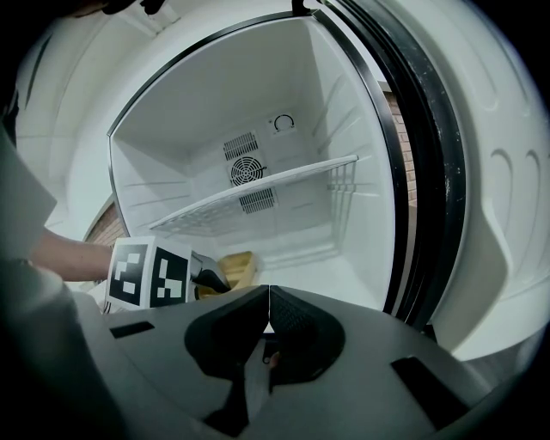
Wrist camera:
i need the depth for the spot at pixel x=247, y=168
About 0.303 m from the camera.
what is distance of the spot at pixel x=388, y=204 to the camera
0.101 m, roughly.
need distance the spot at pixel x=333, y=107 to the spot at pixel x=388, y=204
Looks like 0.137 m.
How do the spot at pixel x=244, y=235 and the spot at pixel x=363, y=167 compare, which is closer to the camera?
Going with the spot at pixel x=363, y=167.
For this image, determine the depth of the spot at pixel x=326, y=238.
Approximately 0.323 m.
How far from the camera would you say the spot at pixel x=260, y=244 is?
0.357 m or so.
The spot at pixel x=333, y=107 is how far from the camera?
Depth: 0.129 m.
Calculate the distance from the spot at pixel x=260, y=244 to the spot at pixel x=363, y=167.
approx 0.301 m
